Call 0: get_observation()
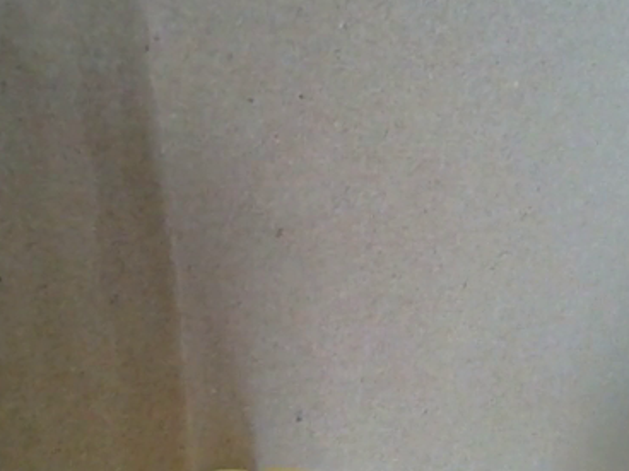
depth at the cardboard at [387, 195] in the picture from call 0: 0.097 m
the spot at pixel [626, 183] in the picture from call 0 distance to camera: 0.155 m
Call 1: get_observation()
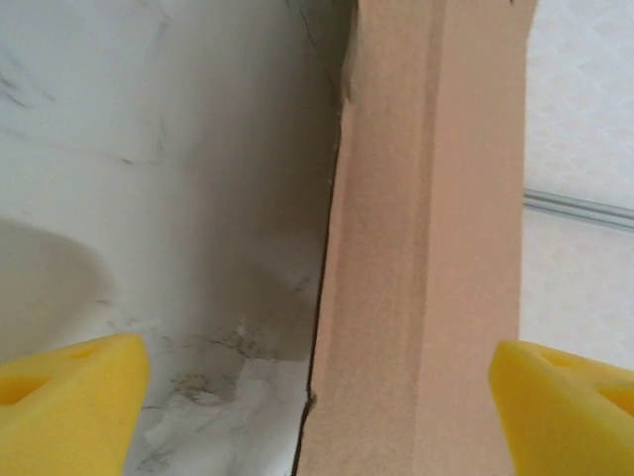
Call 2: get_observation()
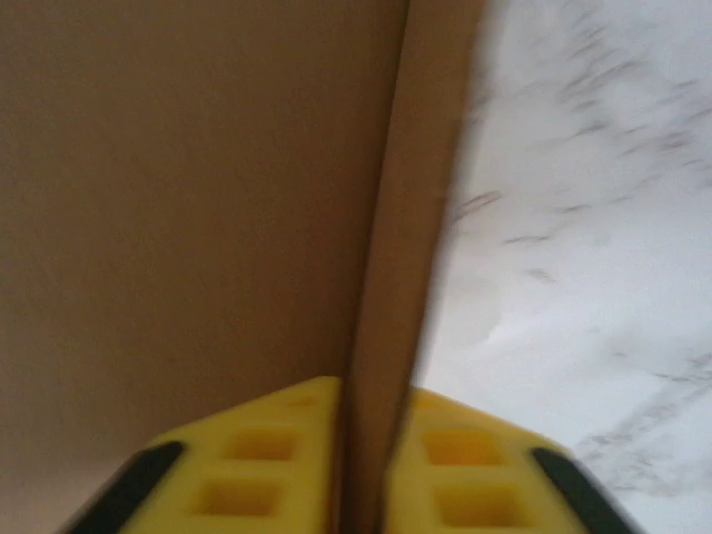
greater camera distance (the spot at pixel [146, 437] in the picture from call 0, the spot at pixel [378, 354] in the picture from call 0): the spot at pixel [378, 354] in the picture from call 0
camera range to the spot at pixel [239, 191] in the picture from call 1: 0.139 m
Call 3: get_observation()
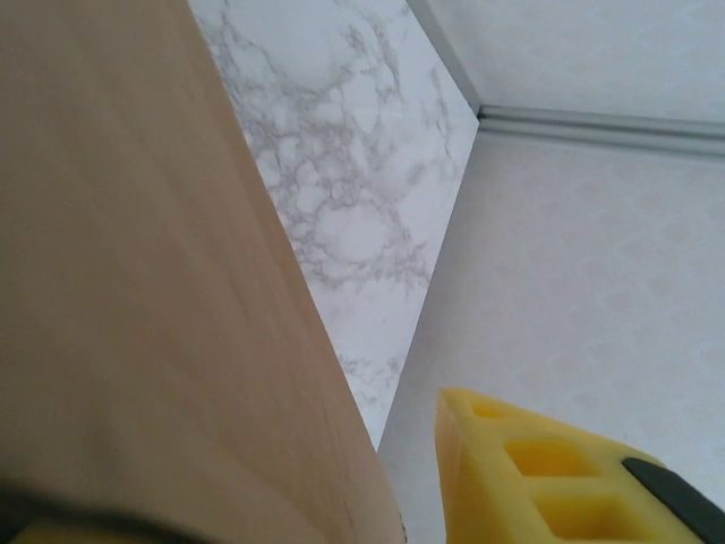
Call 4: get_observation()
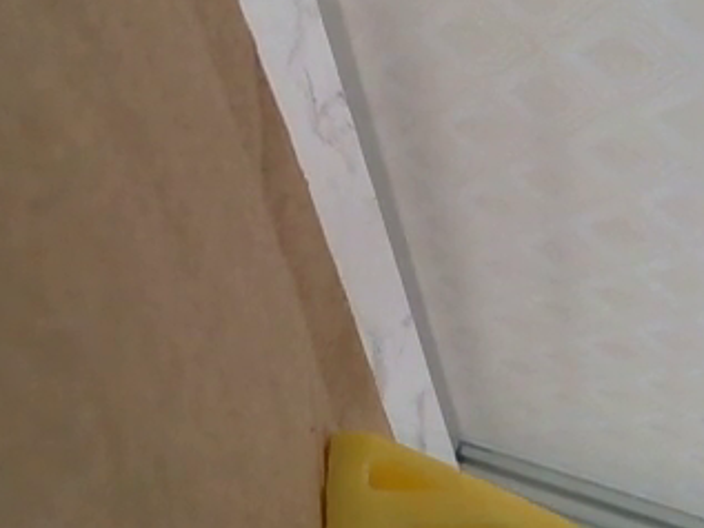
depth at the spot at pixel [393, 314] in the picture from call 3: 0.540 m
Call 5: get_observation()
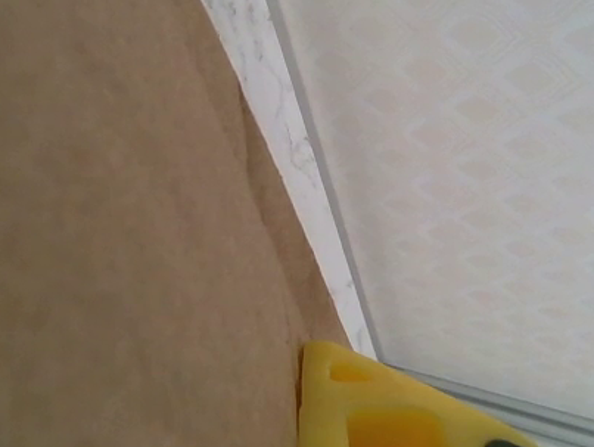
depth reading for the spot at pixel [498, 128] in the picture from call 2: 0.112 m
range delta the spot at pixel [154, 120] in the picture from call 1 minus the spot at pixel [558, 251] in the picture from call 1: -0.715 m
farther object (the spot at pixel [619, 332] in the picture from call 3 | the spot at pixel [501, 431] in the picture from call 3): the spot at pixel [619, 332] in the picture from call 3
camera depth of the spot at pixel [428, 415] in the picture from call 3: 0.639 m
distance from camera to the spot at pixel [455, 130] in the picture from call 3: 0.552 m
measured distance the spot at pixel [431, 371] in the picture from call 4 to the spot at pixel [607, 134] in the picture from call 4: 0.328 m
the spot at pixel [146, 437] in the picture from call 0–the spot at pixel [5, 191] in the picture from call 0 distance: 0.034 m
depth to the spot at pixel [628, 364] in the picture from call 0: 0.189 m
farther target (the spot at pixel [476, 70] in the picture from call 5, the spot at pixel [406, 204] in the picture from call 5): the spot at pixel [406, 204] in the picture from call 5
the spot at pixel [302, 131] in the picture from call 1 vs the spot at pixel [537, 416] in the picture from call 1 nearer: the spot at pixel [537, 416] in the picture from call 1
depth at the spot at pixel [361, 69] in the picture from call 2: 0.096 m
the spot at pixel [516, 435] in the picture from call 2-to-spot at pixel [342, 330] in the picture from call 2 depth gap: 0.044 m
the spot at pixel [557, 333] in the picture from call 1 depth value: 0.756 m
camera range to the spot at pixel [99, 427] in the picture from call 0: 0.072 m
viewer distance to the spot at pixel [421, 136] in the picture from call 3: 0.481 m
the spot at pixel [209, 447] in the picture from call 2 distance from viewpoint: 0.064 m
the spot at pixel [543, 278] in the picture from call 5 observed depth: 0.536 m
